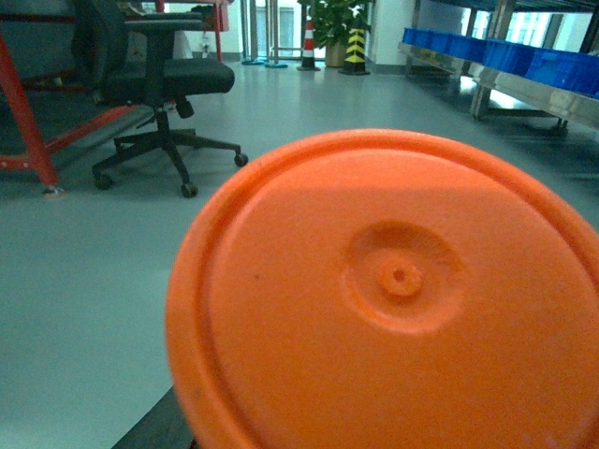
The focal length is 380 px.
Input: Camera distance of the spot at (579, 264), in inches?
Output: 2.8 inches
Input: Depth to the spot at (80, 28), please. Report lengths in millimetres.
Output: 1322 millimetres
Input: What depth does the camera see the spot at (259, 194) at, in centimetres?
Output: 7.6 centimetres
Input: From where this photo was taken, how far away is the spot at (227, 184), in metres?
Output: 0.078 metres
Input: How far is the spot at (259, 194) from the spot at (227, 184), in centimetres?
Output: 0.7 centimetres
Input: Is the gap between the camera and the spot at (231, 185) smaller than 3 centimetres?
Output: no
